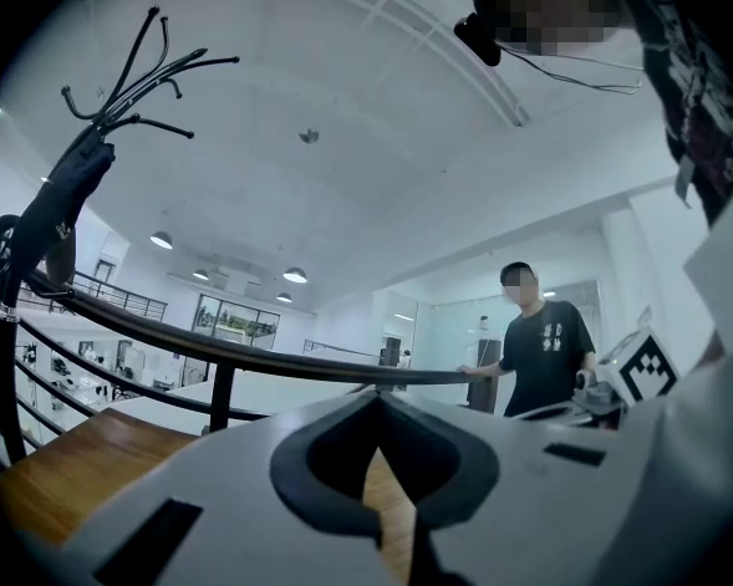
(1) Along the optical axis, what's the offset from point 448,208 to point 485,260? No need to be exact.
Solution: 1.0 meters.
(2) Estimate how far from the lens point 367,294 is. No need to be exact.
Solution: 4.1 meters.
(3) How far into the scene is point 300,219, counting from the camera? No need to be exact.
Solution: 4.0 meters.
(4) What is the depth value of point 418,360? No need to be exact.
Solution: 4.2 meters.
